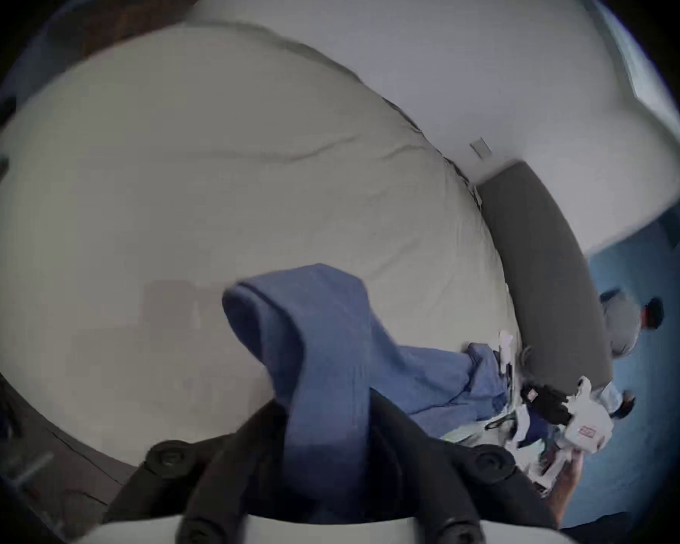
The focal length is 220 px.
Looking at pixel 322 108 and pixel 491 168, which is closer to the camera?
pixel 322 108

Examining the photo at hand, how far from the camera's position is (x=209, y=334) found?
177 millimetres

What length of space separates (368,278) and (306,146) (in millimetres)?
275

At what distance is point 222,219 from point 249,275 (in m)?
0.076

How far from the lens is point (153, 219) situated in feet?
0.570

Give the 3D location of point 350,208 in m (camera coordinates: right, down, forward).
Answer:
(0.019, -0.111, 0.371)

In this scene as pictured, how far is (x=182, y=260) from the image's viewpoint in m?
0.184

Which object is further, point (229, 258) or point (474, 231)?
point (474, 231)

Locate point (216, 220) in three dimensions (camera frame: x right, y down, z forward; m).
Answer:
(-0.142, -0.061, 0.220)

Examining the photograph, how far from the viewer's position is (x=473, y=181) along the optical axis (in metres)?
1.362

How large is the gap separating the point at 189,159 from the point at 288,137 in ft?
0.645

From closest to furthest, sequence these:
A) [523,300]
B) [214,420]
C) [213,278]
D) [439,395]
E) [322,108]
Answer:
1. [214,420]
2. [213,278]
3. [439,395]
4. [322,108]
5. [523,300]

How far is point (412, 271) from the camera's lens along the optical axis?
0.415 m

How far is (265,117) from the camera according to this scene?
0.337m

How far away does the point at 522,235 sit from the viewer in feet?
3.170

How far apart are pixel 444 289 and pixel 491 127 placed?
1323 mm

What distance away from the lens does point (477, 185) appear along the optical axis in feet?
4.534

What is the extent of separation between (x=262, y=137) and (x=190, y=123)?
12.9 centimetres

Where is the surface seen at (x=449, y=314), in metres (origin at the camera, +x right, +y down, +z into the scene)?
(0.252, 0.096, 0.451)

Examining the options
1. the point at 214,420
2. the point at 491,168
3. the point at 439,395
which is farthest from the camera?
the point at 491,168

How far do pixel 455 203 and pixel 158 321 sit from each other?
3.418ft

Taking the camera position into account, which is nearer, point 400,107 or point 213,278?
point 213,278

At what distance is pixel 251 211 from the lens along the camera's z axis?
0.828 feet
